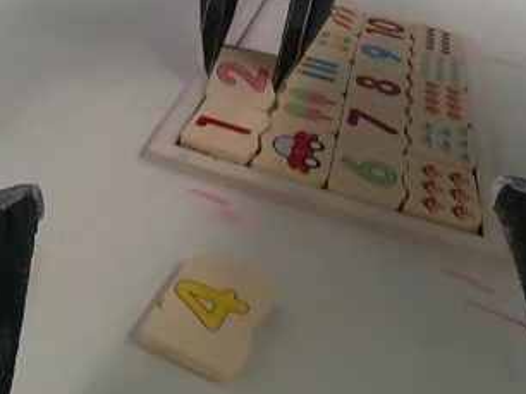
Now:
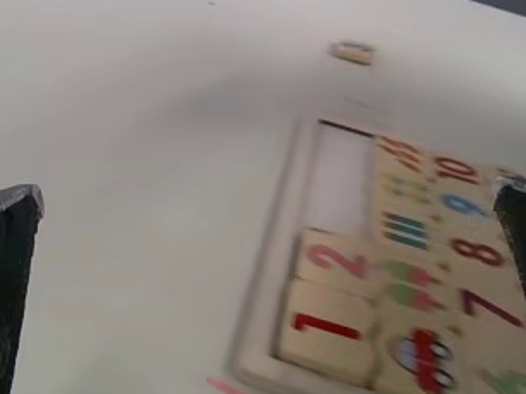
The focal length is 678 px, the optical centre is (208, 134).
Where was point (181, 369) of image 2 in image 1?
[109, 156]
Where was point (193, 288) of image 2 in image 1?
[125, 107]
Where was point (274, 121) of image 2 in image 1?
out of view
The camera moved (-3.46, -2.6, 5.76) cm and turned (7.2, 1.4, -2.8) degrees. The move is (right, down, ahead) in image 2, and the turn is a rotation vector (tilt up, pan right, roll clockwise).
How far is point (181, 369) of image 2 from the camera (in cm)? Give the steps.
In image 1: (109, 156)
Lens distortion: small
With the camera's turn undone = (109, 156) rotated by (-7.2, -1.4, 2.8) degrees = (88, 237)
Parallax in y = 237 - 369 = -132 px
Pixels from centre = 237 - 134 = 103 px
Depth = (focal length * move down - pixels from centre * move ahead) / parallax = (678 * (-2.6) - 103 * 5.76) / (-132) = (-1762.8 - 593.28) / (-132) = -2356.08 / (-132) = 17.8 cm
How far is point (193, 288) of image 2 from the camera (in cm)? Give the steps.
In image 1: (125, 107)
Lens distortion: small
With the camera's turn undone = (125, 107) rotated by (-7.2, -1.4, 2.8) degrees = (107, 188)
Parallax in y = 188 - 288 = -100 px
Pixels from centre = 188 - 134 = 54 px
Depth = (focal length * move down - pixels from centre * move ahead) / parallax = (678 * (-2.6) - 54 * 5.76) / (-100) = (-1762.8 - 311.04) / (-100) = -2073.84 / (-100) = 20.7 cm
